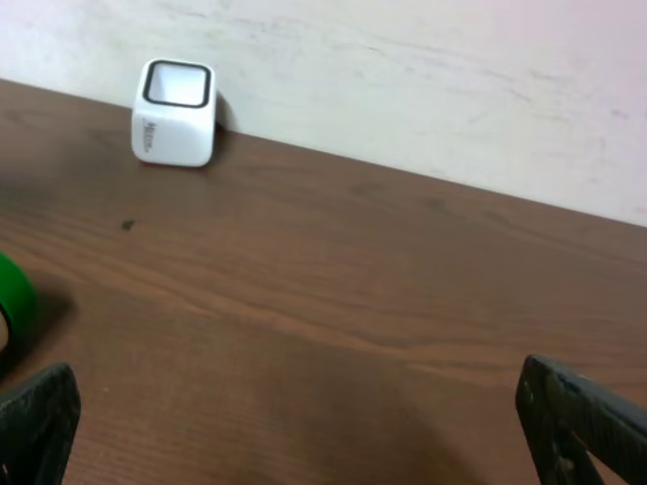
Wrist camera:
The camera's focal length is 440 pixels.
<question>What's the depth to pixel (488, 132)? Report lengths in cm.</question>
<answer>55.3 centimetres</answer>
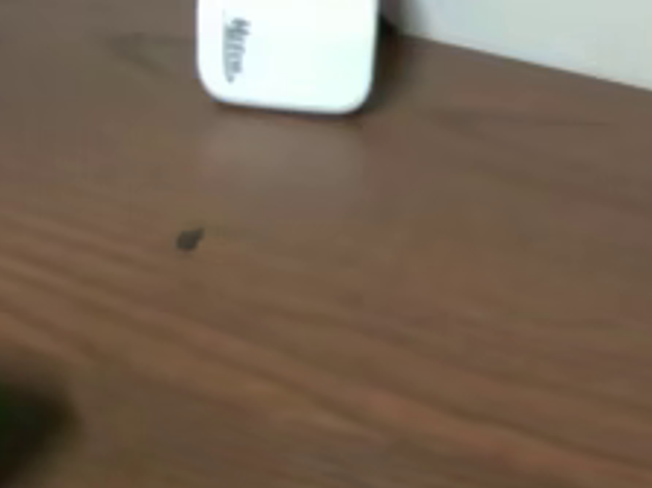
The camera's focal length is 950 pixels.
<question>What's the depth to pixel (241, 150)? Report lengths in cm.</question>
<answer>47.7 centimetres</answer>
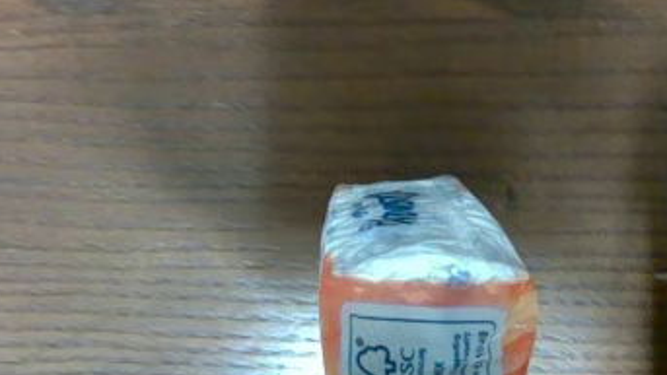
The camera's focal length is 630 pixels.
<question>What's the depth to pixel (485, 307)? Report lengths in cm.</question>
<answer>6.9 centimetres</answer>
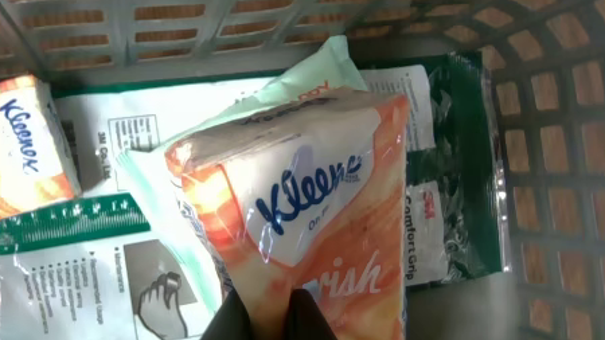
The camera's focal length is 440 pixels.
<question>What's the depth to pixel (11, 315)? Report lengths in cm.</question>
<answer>18.5 centimetres</answer>
